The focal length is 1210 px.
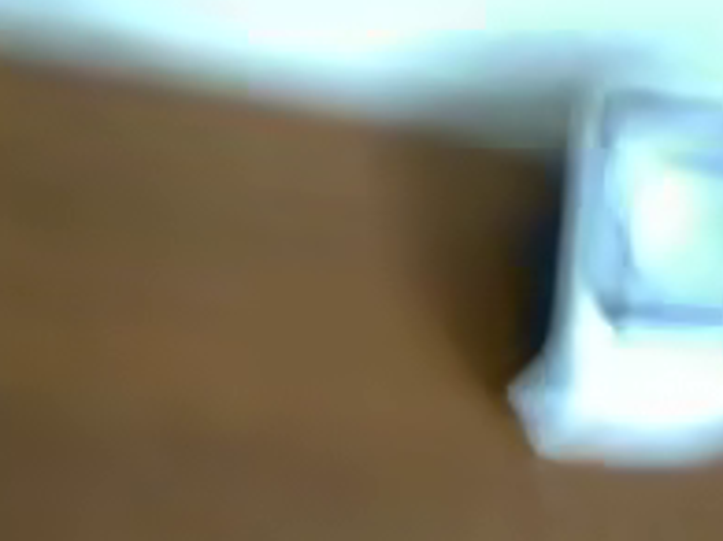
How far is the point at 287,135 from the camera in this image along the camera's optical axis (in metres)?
0.53

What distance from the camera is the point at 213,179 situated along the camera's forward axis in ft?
1.68

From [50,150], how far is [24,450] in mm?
126

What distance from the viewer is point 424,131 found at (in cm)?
55.9

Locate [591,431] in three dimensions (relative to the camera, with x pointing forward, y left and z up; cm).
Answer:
(51.1, -9.5, -6.8)

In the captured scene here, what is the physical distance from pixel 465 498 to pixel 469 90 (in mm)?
175

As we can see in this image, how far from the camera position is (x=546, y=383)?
0.48m

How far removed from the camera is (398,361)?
515 mm

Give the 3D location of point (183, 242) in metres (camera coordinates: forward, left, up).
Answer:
(0.498, 0.075, 0.011)

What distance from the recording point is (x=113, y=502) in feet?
1.48

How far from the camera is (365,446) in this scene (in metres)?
0.50

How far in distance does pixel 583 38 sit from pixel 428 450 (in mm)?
178

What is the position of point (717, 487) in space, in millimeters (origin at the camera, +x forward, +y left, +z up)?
(550, -158, -98)

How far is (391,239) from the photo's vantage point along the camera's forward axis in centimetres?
53.3

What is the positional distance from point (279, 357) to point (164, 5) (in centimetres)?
14.8

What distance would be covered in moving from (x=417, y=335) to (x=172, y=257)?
110 mm

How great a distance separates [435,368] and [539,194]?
104 millimetres

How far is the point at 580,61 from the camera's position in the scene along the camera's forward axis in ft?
1.68
